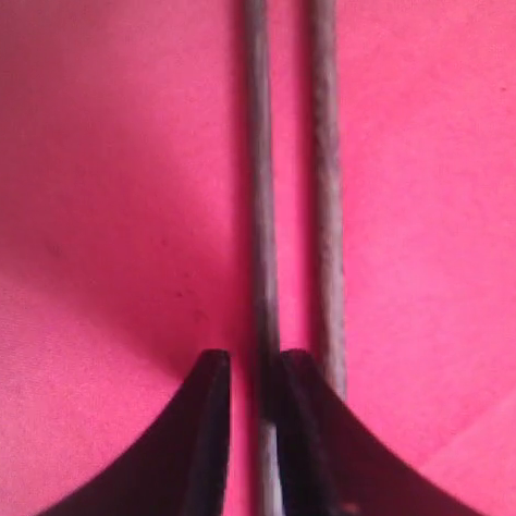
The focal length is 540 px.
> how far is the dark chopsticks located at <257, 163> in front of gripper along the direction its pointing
Looking down the gripper's axis, the fingertips are behind the dark chopsticks located at <257, 163> by 0.028 m.
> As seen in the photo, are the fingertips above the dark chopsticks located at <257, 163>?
No.
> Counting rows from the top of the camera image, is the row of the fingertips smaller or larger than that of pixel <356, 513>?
The row number is smaller for the fingertips.
